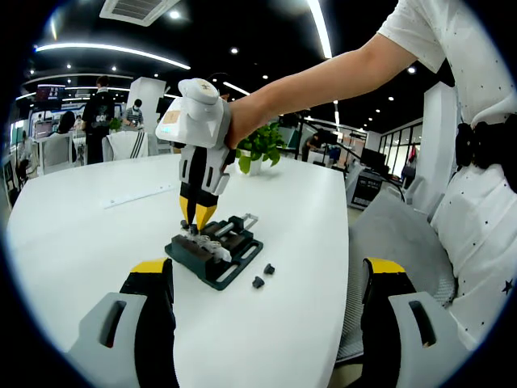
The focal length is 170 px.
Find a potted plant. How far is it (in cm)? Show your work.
Pixel: (259, 147)
Edges: (239, 160), (282, 139)
Apparent span = √((282 − 239)² + (160 − 139)²) = 48 px
Real span ≈ 24.5 cm
Distance from the camera = focal length × real span ÷ apparent span = 170 × 24.5 ÷ 48 = 86.8 cm
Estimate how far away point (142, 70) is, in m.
3.386
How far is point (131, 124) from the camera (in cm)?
284.0
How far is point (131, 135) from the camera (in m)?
0.851
